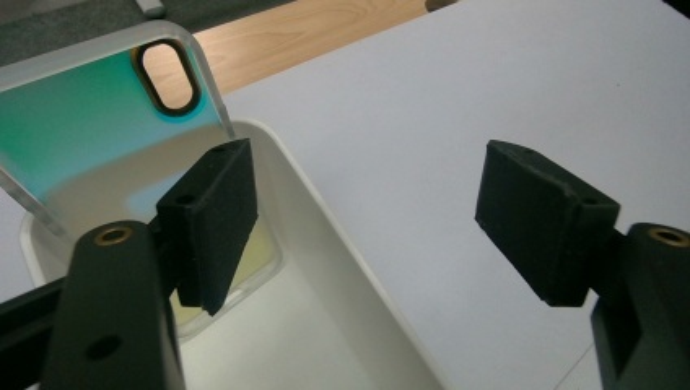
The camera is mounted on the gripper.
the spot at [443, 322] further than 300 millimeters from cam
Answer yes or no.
no

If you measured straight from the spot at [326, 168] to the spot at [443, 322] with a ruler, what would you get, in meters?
0.132 meters

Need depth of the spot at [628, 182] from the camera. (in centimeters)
29.7 centimeters

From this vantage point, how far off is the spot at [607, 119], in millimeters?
330 millimeters

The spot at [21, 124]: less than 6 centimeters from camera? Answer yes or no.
no

